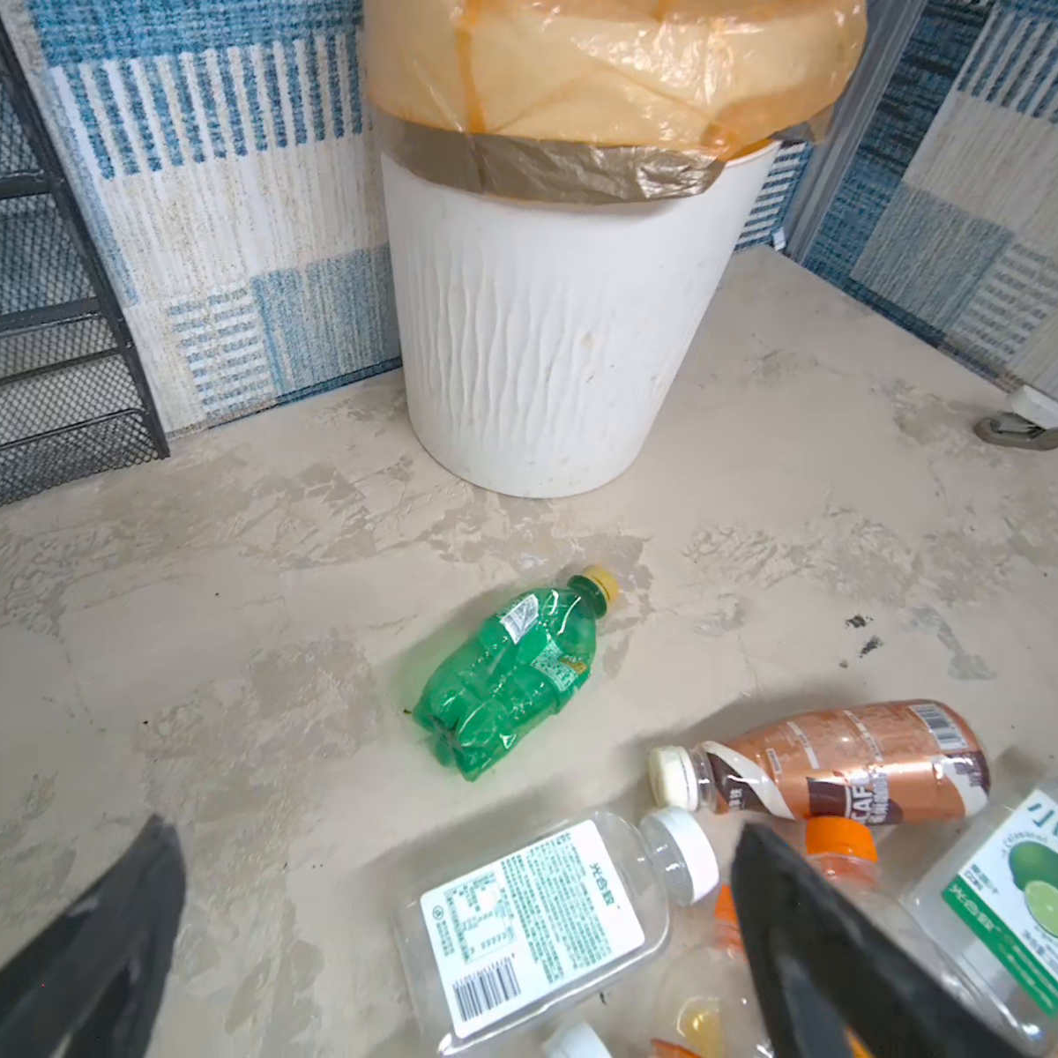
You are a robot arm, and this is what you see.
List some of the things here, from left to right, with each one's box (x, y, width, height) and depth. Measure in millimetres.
- orange plastic bag: [365, 0, 501, 201], 261 mm
- white trash bin: [382, 145, 392, 352], 368 mm
- clear plastic bottle: [396, 808, 323, 247], 267 mm
- green plastic bottle: [413, 567, 206, 213], 355 mm
- brown plastic bottle: [648, 700, 342, 125], 305 mm

